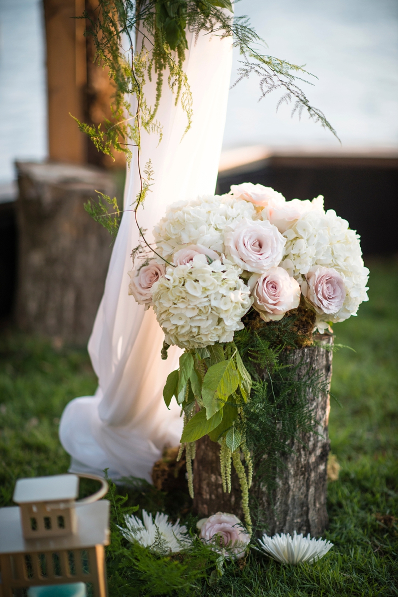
Input: camera to the spot at pixel (200, 290) distance pls
Output: 85.6 cm.
Input: Check whether the floral arrangement at pixel (234, 290) lies at a greater depth than the sheer white curtain at pixel (125, 323).
Output: No.
Input: The white hydrangea bloom at pixel (328, 254): less than 40 cm from camera?
Output: No.
Input: Is the spot at pixel (273, 266) farther from the camera than the spot at pixel (2, 417), or is it the other way around?
Output: The spot at pixel (2, 417).
Input: Say how far the sheer white curtain at pixel (125, 323) is from the wooden log at pixel (292, 477).
Output: 40.7 cm.
Input: Checking: how far is the wooden log at pixel (292, 477) from my camera right now?
Output: 104.1 cm.
Input: How far from the camera would you say the white spider mum flower at pixel (295, 548) is?
Output: 100.5 cm.
